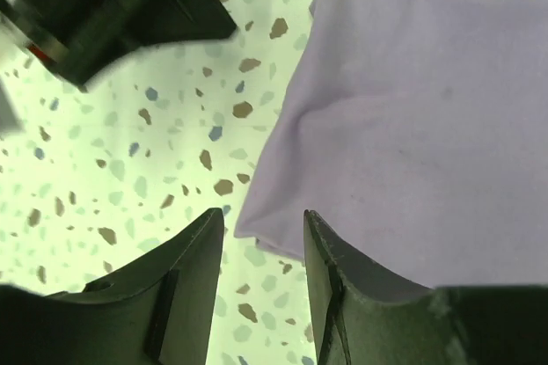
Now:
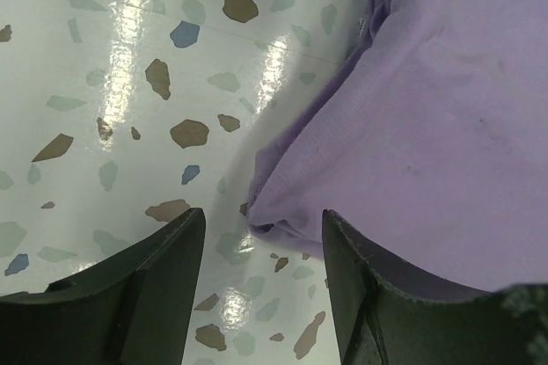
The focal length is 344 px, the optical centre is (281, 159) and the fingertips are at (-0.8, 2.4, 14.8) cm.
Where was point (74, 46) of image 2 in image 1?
[170, 152]
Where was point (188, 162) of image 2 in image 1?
[224, 203]
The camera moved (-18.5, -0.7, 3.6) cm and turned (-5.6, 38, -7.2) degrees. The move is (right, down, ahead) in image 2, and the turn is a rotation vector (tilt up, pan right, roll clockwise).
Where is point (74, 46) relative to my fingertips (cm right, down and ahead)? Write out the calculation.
Match in image 1: (170, 152)
Lens distortion: small
With the camera's turn undone = (170, 152) rotated by (5.6, -38, 7.2) degrees = (-224, 54)
Parallax in x = -224 − 74 = -298 px
Pixels from centre = -224 − 281 = -505 px
Depth = (focal length × move right − pixels from centre × move ahead) / parallax = (344 × (-18.5) − (-505) × 3.6) / (-298) = (-6364 − (-1818)) / (-298) = -4546 / (-298) = 15.3 cm
Right of the camera ≈ -9.4 cm
Down from the camera ≈ -5.1 cm
From the fingertips = (right, down, depth) − fingertips = (-9.4, -5.1, 15.3) − (-0.8, 2.4, 14.8) = (-8.6, -7.5, 0.5) cm
Is that point where the fingertips would close? no
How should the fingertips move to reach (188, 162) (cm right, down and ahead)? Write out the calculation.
Match in image 1: (224, 203)
Lens distortion: small
With the camera's turn undone = (224, 203) rotated by (5.6, -38, 7.2) degrees = (-97, 150)
Parallax in x = -97 − 188 = -285 px
Pixels from centre = -97 − 281 = -378 px
Depth = (focal length × move right − pixels from centre × move ahead) / parallax = (344 × (-18.5) − (-378) × 3.6) / (-285) = (-6364 − (-1360.8)) / (-285) = -5003.2 / (-285) = 17.6 cm
Right of the camera = (x − centre x) × depth / focal length = (188 − 281) × 17.6 / 344 = -4.8 cm
Down from the camera = (y − centre y) × depth / focal length = (162 − 159) × 17.6 / 344 = 0.2 cm
From the fingertips = (right, down, depth) − fingertips = (-4.8, 0.2, 17.6) − (-0.8, 2.4, 14.8) = (-4.0, -2.2, 2.8) cm
Is that point where the fingertips would close? no
